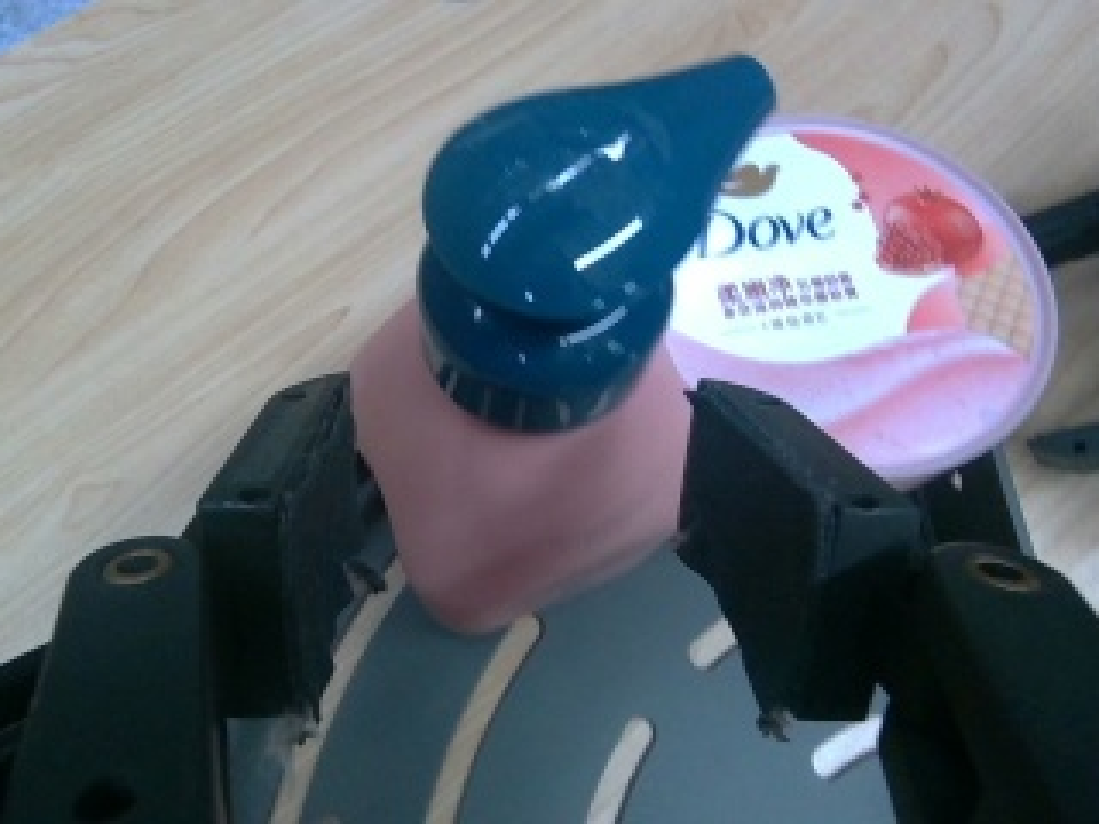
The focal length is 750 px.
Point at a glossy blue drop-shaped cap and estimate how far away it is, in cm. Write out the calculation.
Pixel: (578, 180)
Edges: (468, 410), (627, 83)
Size in pixels = √((627 − 468)² + (410 − 83)²) = 364 px
Real size ≈ 5.1 cm
Distance = focal length × real size ÷ size in pixels = 750 × 5.1 ÷ 364 = 10.5 cm
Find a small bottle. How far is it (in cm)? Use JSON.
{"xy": [520, 413], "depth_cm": 11.2}
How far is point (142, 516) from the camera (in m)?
0.23
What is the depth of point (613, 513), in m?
0.14
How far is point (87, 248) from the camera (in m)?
0.27
